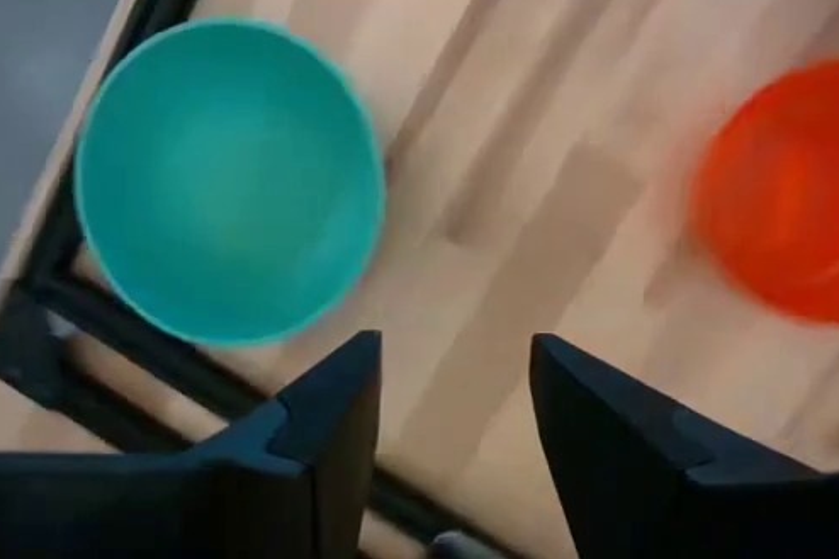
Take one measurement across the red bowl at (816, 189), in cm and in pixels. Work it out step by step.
Real size ≈ 12.6 cm
Opposite edges: (814, 63), (814, 321)
Size in the image = 321 − 63 = 258 px
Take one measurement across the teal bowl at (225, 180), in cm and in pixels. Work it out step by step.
Real size ≈ 15.2 cm
Opposite edges: (229, 19), (229, 345)
Size in the image = 345 − 19 = 326 px
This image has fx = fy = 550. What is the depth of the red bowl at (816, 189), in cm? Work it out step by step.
Distance from the camera = focal length × real size / size in the image = 550 × 12.6 / 258 = 26.9 cm
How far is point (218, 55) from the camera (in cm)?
27.1
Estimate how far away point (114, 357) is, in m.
0.350
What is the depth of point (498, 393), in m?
0.312
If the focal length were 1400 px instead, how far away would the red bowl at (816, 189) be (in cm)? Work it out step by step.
Distance from the camera = focal length × real size / size in the image = 1400 × 12.6 / 258 = 68.4 cm
